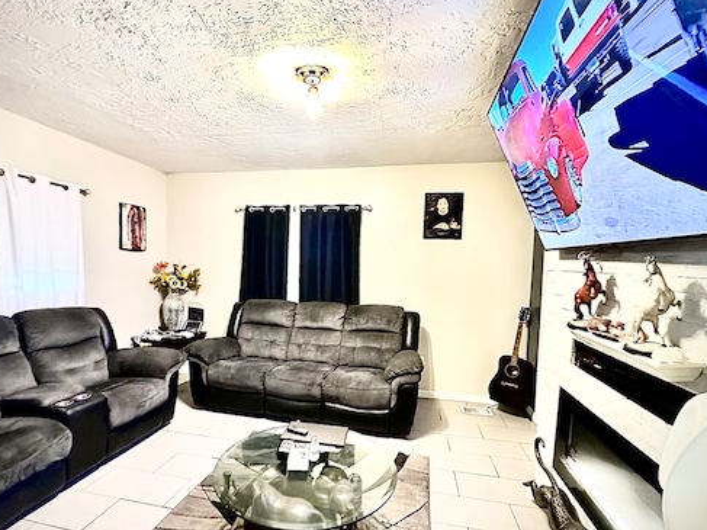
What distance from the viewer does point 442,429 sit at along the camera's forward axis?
3.33 metres

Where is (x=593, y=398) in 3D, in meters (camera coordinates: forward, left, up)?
(2.08, -1.22, -0.69)

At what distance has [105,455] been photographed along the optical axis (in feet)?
7.86

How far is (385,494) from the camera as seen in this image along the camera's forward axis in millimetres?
1696

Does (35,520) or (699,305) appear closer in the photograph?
(699,305)

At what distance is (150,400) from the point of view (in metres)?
2.74

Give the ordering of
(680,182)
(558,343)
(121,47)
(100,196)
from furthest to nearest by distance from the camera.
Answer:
1. (100,196)
2. (558,343)
3. (121,47)
4. (680,182)

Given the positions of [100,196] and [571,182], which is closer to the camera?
[571,182]

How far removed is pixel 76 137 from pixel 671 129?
3.87m

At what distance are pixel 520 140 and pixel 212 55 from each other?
1.64 meters

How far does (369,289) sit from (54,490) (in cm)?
305

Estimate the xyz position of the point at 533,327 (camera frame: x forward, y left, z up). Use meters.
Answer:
(3.85, -1.69, -0.60)

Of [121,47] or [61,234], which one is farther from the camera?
[61,234]

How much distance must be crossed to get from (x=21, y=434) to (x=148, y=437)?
3.61 feet

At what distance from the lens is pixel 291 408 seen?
10.6 ft

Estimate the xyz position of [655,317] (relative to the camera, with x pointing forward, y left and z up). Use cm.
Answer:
(153, -111, -20)

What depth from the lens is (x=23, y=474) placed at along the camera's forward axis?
1787mm

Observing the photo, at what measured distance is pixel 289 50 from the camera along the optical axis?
1.89 metres

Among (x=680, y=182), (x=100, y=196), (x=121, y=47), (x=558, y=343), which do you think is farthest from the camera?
(x=100, y=196)

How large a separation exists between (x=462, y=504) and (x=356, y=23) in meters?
2.54

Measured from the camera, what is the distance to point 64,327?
271cm

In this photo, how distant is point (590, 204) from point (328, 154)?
2.44 m

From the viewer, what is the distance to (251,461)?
6.45ft
